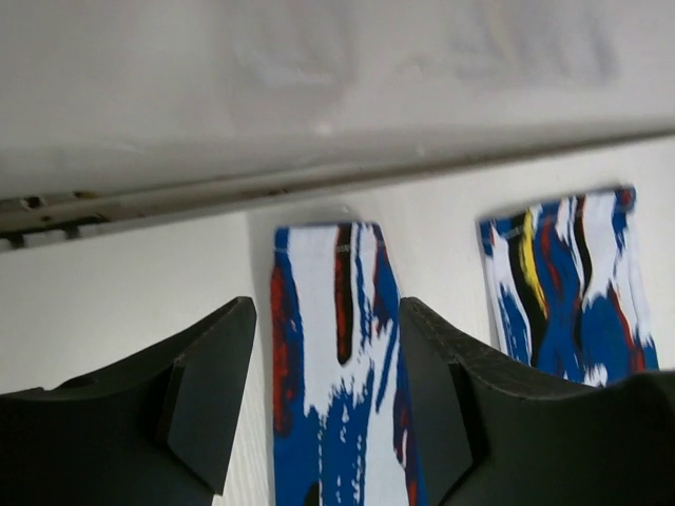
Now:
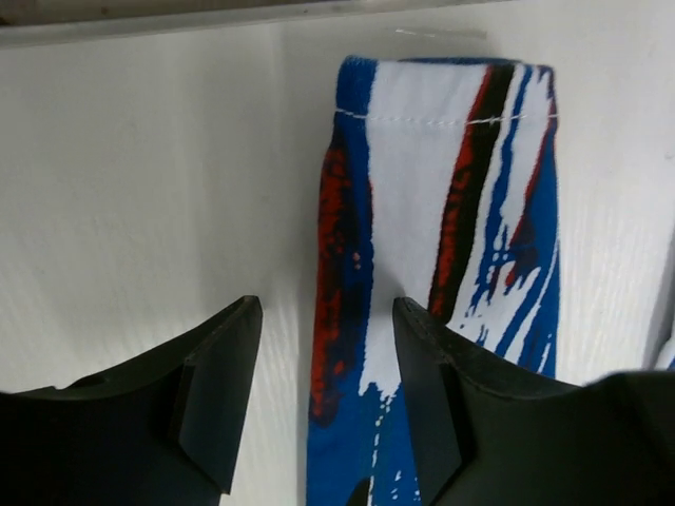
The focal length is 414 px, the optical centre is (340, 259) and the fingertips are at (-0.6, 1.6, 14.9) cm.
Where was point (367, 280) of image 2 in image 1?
[300, 336]
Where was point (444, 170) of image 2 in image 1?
[329, 272]
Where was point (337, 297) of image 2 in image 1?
[284, 347]
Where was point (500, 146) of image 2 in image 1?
[353, 259]
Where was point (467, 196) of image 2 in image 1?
[344, 284]
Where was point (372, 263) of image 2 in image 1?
[301, 325]
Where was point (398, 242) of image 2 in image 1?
[313, 313]
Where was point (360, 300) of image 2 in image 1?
[297, 349]
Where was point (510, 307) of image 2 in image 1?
[383, 346]
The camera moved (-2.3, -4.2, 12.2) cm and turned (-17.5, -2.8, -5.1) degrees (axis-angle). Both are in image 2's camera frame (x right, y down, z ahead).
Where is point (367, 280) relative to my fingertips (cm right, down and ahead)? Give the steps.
Same point in image 1: (300, 336)
Lens distortion: small
Corrected for the turn = (300, 336) rotated by (17.5, 2.8, 5.1) degrees = (320, 206)
Parallax in y = 206 − 280 = -74 px
Pixels from centre = 206 − 259 = -53 px
Depth = (focal length × move down − pixels from centre × move ahead) / parallax = (414 × (-4.2) − (-53) × 12.2) / (-74) = (-1738.8 − (-646.6)) / (-74) = -1092.2 / (-74) = 14.8 cm
Right of the camera = (x − centre x) × depth / focal length = (367 − 340) × 14.8 / 414 = 1.0 cm
Down from the camera = (y − centre y) × depth / focal length = (280 − 259) × 14.8 / 414 = 0.8 cm
Offset = (right, down, depth) − fingertips = (1.0, 0.8, 14.8) − (-0.6, 1.6, 14.9) = (1.6, -0.8, -0.1) cm
Would the fingertips close on that exact spot? yes
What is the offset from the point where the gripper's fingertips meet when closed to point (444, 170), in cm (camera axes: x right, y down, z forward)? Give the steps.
Same point in image 1: (329, 272)
Lens distortion: small
Corrected for the turn = (329, 272) rotated by (17.5, 2.8, 5.1) degrees = (354, 143)
Parallax in x = 354 − 444 = -90 px
Pixels from centre = 354 − 340 = 14 px
Depth = (focal length × move right − pixels from centre × move ahead) / parallax = (414 × (-2.3) − 14 × 12.2) / (-90) = (-952.2 − 170.8) / (-90) = -1123 / (-90) = 12.5 cm
Right of the camera = (x − centre x) × depth / focal length = (444 − 340) × 12.5 / 414 = 3.1 cm
Down from the camera = (y − centre y) × depth / focal length = (170 − 259) × 12.5 / 414 = -2.7 cm
Offset = (right, down, depth) − fingertips = (3.1, -2.7, 12.5) − (-0.6, 1.6, 14.9) = (3.7, -4.3, -2.4) cm
Would the fingertips close on that exact spot? no
